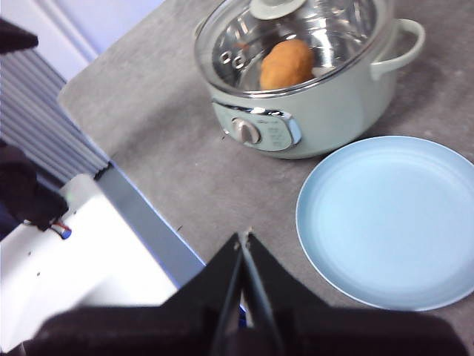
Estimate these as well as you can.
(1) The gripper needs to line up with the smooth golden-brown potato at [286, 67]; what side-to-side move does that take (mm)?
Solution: About 55 millimetres to the right, I think.
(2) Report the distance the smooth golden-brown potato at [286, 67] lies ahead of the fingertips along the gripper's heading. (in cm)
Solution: Something like 31 centimetres.
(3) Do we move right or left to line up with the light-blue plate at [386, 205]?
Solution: Pretty sure it's right.
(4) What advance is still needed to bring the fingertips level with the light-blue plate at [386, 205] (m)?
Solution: About 0.23 metres.
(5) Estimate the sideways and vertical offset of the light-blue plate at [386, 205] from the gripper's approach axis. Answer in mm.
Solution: You'd move 163 millimetres to the right and 96 millimetres down.
